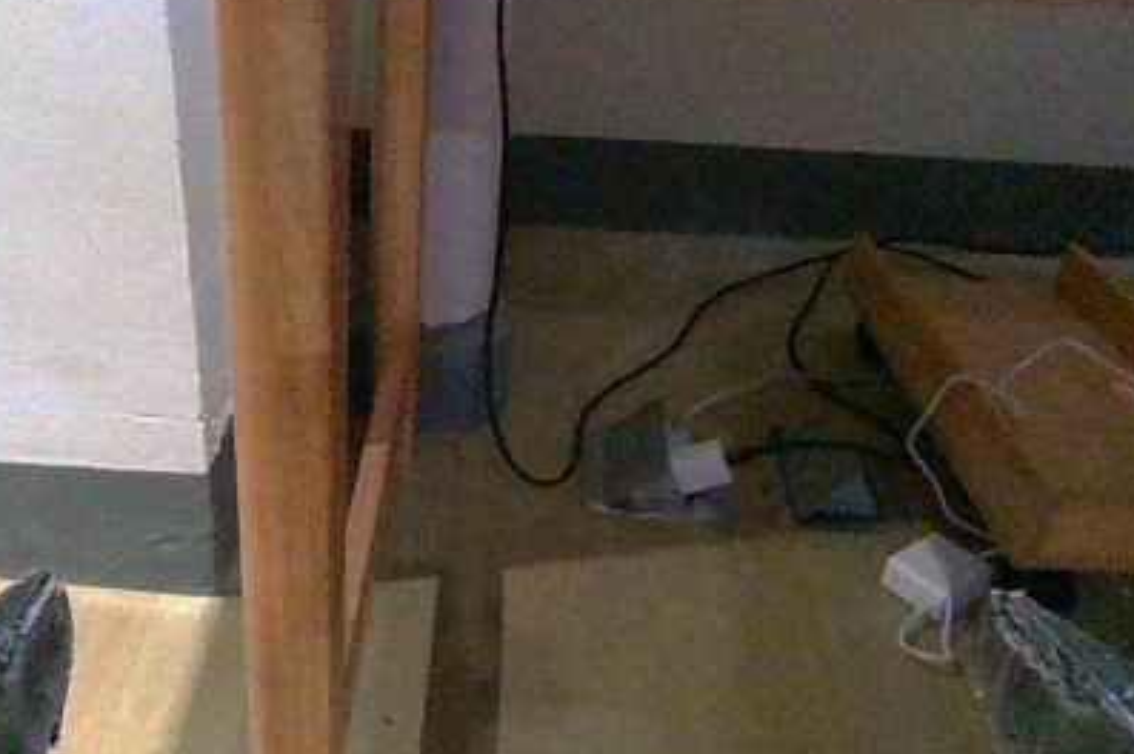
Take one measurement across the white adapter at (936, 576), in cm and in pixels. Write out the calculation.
Physical size ≈ 5.7 cm
Opposite edges: (911, 607), (958, 549)
Size in pixels = √((958 − 911)² + (607 − 549)²) = 75 px
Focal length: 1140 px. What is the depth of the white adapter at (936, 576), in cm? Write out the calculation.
Distance = focal length × physical size / size in pixels = 1140 × 5.7 / 75 = 86.6 cm
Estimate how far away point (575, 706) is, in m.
0.748
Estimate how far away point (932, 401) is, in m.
0.900
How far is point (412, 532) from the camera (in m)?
0.879
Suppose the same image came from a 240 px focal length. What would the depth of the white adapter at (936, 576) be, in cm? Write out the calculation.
Distance = focal length × physical size / size in pixels = 240 × 5.7 / 75 = 18.2 cm
